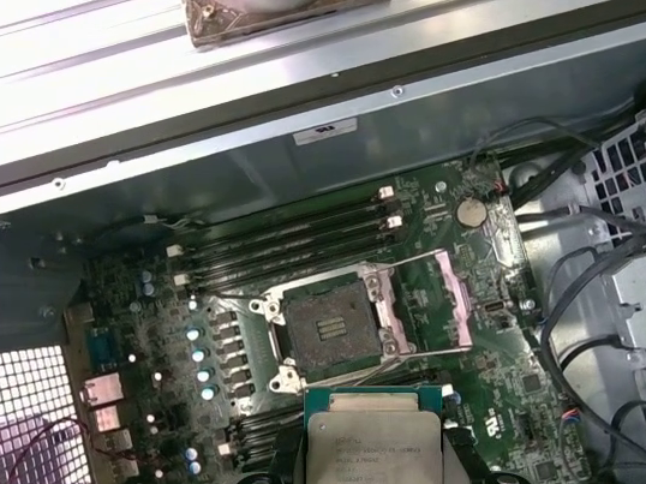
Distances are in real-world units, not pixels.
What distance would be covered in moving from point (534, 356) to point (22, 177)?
307 mm

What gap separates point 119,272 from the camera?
33.9 centimetres

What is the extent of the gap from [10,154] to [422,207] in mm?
311

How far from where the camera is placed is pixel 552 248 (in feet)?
1.099

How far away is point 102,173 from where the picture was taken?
0.627 feet

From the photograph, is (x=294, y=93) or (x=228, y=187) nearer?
(x=294, y=93)

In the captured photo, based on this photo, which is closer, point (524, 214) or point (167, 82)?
point (524, 214)

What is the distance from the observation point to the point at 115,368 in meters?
0.318

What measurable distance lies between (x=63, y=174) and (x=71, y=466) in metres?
0.181

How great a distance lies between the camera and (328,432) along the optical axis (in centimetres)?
15.0

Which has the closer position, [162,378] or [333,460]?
[333,460]

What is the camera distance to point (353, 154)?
27.4 cm

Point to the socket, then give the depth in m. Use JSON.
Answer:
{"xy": [324, 324], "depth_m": 0.322}

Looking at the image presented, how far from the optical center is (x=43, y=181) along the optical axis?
193 mm

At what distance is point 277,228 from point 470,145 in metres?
0.141

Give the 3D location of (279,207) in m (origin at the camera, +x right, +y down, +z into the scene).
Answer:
(-0.030, -0.024, 0.337)

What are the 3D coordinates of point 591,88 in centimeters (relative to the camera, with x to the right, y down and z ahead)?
(14.8, -8.5, 25.8)

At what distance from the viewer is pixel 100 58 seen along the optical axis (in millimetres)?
382
